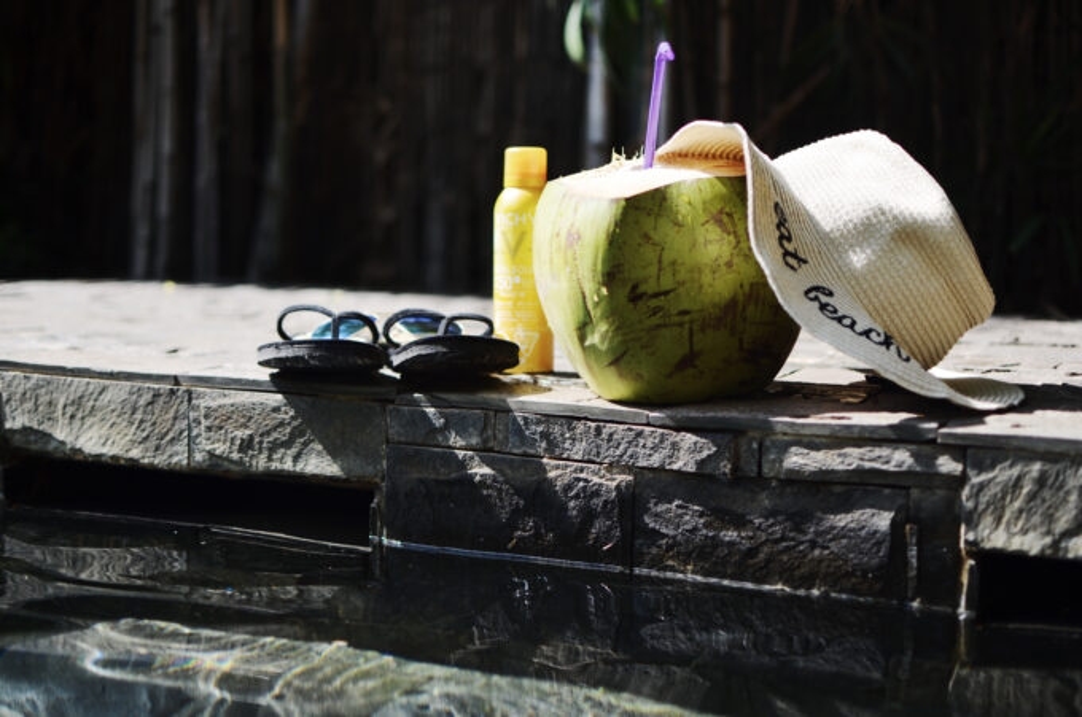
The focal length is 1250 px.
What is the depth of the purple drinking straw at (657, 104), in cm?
233.8
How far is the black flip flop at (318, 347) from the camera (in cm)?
243.4
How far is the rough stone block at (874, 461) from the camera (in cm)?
214.8
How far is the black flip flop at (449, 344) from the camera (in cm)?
244.5
